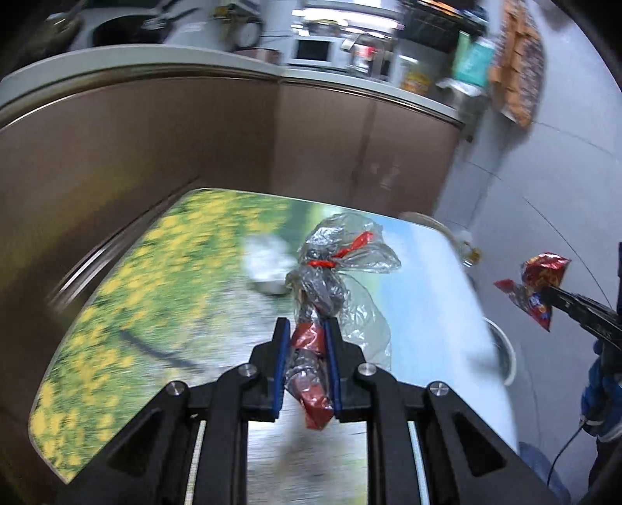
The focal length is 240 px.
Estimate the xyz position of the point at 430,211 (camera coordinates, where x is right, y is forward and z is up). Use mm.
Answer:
(653, 1139, 266)

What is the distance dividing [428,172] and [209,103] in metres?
1.004

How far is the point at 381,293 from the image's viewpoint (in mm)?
318

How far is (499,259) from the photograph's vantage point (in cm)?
67.5

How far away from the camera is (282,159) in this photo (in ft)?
3.797

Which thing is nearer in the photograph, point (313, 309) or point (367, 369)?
point (367, 369)

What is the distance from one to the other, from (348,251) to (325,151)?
3.553ft

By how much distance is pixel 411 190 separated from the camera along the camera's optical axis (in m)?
1.100

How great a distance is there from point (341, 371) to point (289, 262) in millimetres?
225

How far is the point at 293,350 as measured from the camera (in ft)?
0.336

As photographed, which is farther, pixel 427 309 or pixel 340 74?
pixel 340 74

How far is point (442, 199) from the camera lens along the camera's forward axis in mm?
1036

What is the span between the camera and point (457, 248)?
0.760 meters

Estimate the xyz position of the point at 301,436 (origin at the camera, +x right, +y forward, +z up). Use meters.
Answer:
(-0.005, 0.168, -0.154)

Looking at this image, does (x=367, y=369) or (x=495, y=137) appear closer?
(x=367, y=369)

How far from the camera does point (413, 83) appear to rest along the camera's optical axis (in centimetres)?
107.7

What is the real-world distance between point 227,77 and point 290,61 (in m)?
1.038
